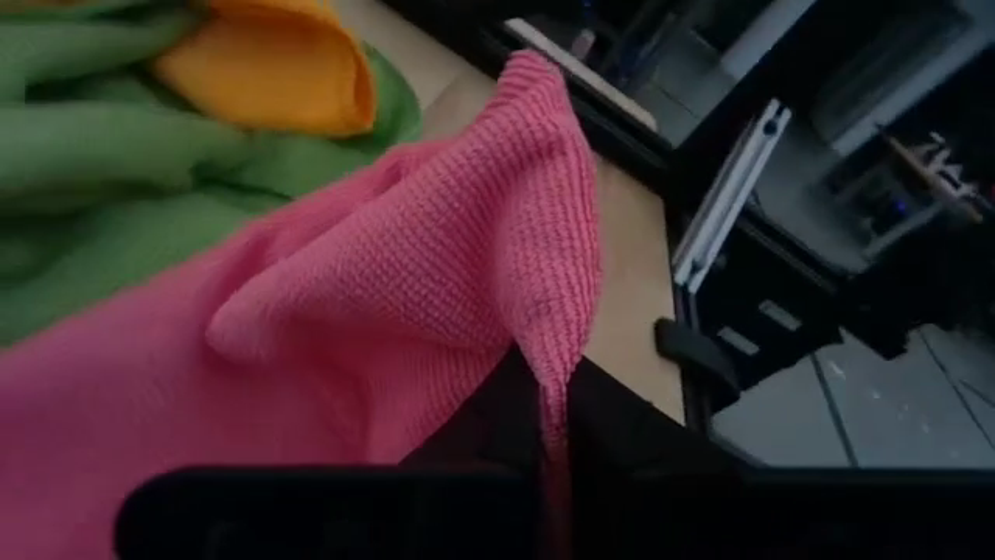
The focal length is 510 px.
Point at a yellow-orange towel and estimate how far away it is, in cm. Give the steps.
Position in the image: (268, 69)
Opposite edges: (154, 68), (369, 68)
Span in pixels = 369 − 154 = 215 px
Actual span ≈ 7.1 cm
Distance = focal length × actual span / span in pixels = 510 × 7.1 / 215 = 16.8 cm
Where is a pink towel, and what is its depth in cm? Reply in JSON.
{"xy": [302, 349], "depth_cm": 12.4}
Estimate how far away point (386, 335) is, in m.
0.116
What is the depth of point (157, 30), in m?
0.160
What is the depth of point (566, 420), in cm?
8.3
